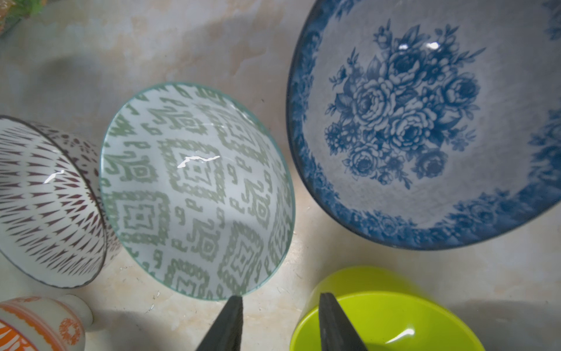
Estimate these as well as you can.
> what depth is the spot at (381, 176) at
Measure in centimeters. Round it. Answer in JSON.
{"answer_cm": 13}
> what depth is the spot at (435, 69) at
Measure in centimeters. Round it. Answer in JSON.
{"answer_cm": 11}
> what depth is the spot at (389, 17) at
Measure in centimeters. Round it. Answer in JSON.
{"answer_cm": 11}
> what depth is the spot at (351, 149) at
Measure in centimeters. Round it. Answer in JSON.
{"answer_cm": 13}
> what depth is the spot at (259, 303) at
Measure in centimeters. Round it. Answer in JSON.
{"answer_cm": 19}
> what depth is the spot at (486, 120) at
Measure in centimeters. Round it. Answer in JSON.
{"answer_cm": 11}
